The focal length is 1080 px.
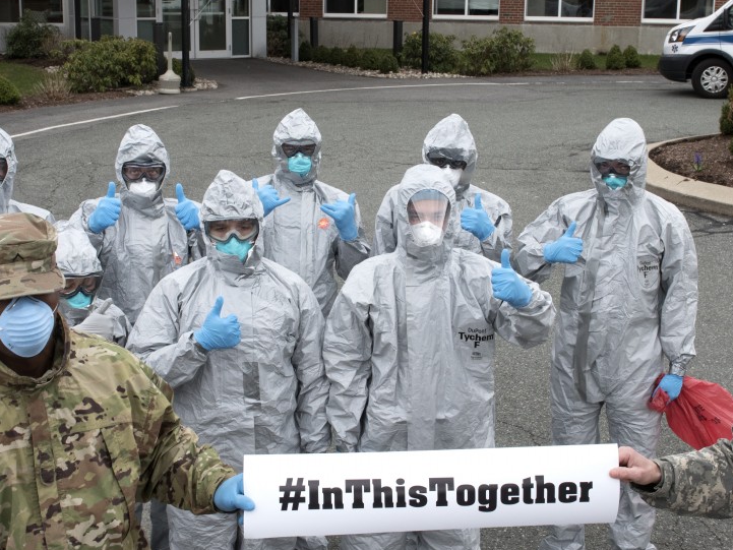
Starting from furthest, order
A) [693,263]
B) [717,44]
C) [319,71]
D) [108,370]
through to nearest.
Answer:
[319,71]
[717,44]
[693,263]
[108,370]

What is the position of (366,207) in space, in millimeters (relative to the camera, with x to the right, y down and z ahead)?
(-1, -732, 11722)

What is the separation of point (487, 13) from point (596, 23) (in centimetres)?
308

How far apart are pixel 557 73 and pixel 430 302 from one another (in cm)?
2266

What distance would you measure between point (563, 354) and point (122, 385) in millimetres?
2824

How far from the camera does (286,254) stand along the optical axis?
229 inches

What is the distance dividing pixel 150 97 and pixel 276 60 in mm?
8986

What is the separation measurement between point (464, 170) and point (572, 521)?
2.62 meters

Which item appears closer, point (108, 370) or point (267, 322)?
point (108, 370)

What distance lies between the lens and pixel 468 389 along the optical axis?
4.47m

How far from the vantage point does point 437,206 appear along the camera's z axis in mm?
4389

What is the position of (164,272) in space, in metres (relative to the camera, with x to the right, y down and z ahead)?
(-1.07, -0.01, 5.70)

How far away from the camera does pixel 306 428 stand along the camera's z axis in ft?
15.1

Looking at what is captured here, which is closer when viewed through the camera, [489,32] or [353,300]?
[353,300]

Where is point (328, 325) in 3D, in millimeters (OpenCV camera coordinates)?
(-156, 211, 4474)

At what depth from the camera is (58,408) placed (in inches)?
112

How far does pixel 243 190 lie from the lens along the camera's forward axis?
4.46 meters

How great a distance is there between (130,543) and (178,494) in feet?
0.66

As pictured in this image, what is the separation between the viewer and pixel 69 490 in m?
2.87

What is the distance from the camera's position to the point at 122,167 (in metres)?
5.69

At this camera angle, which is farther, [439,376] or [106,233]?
[106,233]

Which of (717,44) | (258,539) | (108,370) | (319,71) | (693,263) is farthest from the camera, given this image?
(319,71)

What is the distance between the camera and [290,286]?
4545mm
